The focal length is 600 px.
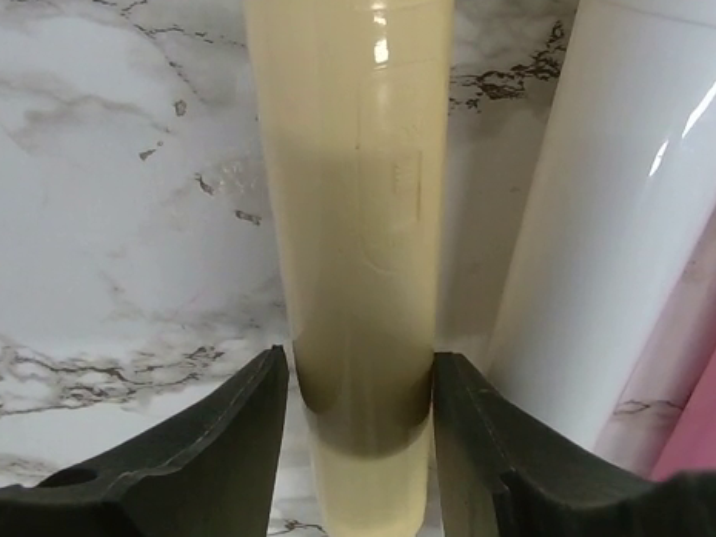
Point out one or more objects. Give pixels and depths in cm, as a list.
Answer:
- yellow microphone (362, 193): 10.2 cm

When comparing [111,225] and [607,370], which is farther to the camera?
[111,225]

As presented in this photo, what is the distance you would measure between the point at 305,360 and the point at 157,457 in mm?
50

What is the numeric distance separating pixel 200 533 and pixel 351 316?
54 mm

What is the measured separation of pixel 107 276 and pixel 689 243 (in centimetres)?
13.2

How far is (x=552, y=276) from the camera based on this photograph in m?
0.117

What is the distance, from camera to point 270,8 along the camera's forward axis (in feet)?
0.297

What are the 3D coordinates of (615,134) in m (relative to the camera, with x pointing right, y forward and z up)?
(0.043, 0.099, 0.022)

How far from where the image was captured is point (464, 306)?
0.514 feet

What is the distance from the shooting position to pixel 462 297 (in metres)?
0.155

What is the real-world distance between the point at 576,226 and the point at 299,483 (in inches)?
4.98

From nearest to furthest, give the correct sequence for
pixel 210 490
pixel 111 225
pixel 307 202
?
pixel 210 490 < pixel 307 202 < pixel 111 225

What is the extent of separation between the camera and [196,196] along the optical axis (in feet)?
0.468

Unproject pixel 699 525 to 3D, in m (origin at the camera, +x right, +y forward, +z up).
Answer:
(0.019, 0.031, -0.014)

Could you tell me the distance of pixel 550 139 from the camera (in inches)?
4.39

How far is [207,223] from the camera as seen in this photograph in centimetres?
14.6

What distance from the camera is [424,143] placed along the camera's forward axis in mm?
101

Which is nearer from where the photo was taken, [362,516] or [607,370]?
[607,370]
